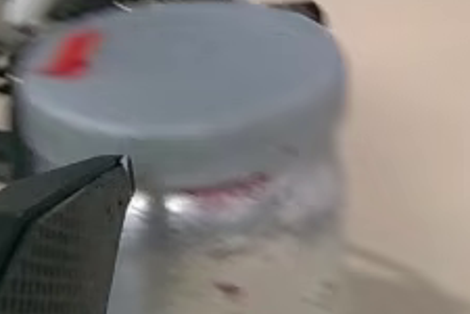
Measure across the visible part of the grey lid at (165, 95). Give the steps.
Actual span: about 4.8 cm
Edges: (17, 102), (342, 88)
Span in pixels = sqrt((342 - 17)^2 + (102 - 88)^2) = 325 px
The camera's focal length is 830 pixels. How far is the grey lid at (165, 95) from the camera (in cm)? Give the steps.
Distance = focal length * actual span / span in pixels = 830 * 4.8 / 325 = 12.3 cm
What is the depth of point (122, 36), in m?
0.134
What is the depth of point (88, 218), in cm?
8.7
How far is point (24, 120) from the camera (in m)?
0.124
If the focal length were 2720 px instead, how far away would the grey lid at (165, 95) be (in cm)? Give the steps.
Distance = focal length * actual span / span in pixels = 2720 * 4.8 / 325 = 40.2 cm
